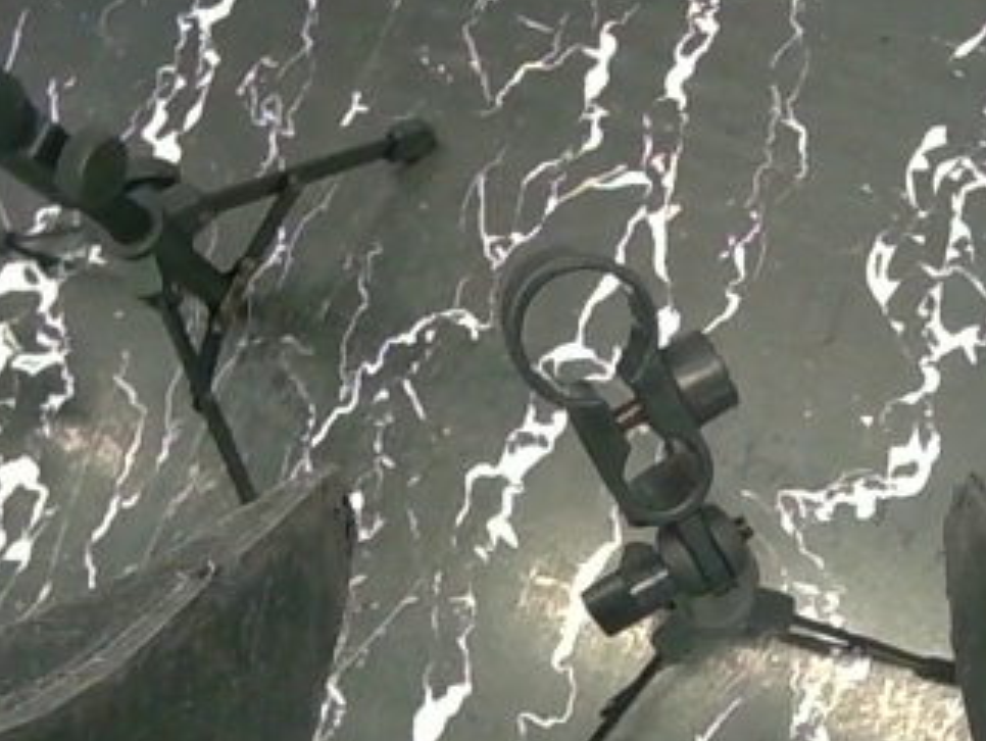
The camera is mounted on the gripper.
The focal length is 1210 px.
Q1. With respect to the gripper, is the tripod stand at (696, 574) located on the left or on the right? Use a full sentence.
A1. Horizontally, the tripod stand at (696, 574) is offset from the gripper to the right.

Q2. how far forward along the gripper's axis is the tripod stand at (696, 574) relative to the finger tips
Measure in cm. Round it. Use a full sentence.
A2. In the pointing direction, the distance still to close between the jaws and the tripod stand at (696, 574) is 4 cm.

